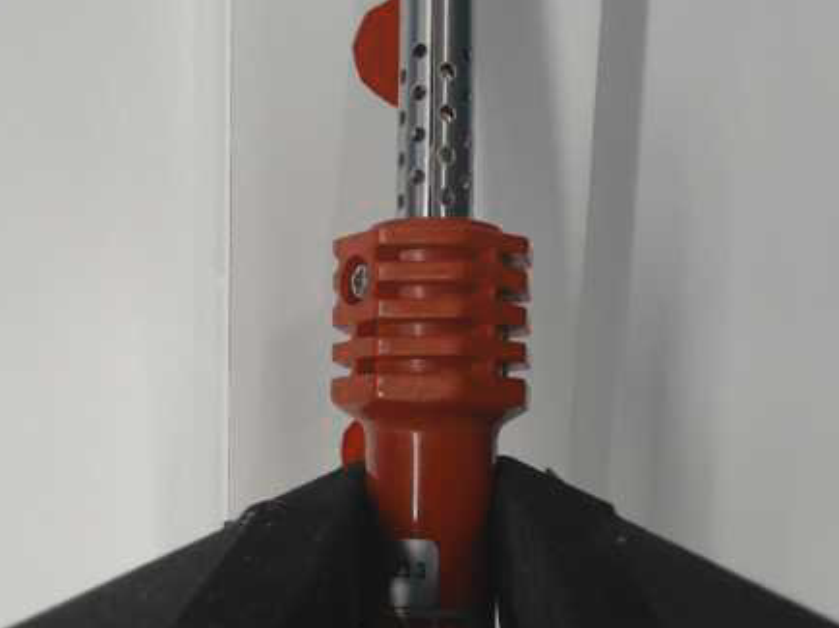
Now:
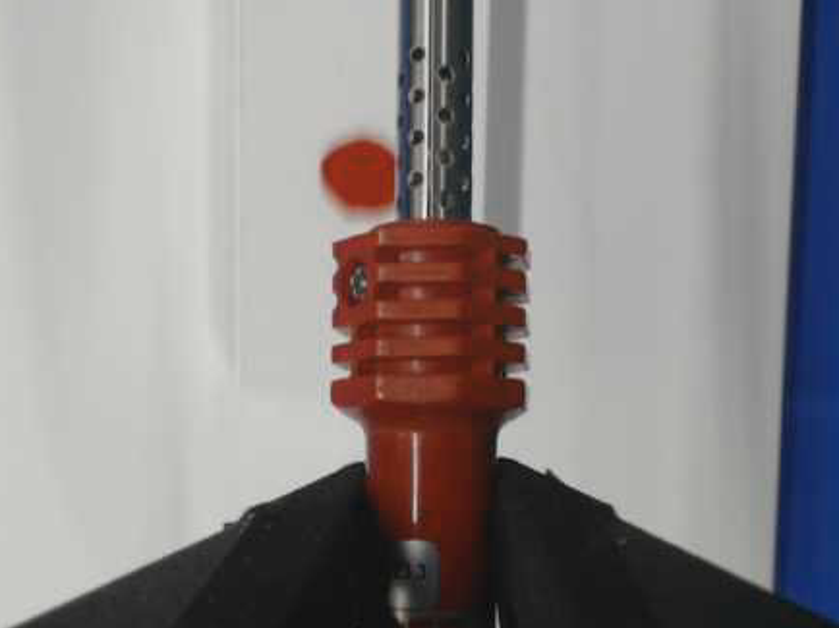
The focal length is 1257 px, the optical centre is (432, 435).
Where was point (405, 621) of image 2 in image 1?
moved
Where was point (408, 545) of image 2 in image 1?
moved
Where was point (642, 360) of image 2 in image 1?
out of view
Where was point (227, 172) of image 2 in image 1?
[212, 433]
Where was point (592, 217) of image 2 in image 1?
[700, 477]
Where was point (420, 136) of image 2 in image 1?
moved
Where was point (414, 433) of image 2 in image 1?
moved
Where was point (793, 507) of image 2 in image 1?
out of view
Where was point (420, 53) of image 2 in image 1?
moved
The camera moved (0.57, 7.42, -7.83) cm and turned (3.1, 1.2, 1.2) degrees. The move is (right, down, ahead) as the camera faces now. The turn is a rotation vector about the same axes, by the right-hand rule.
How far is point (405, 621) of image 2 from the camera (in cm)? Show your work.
Same point in image 1: it moved, so can't triangulate
Depth by eye ≈ 14.5 cm
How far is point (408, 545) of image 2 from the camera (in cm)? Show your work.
Same point in image 1: it moved, so can't triangulate
Depth by eye ≈ 14.5 cm
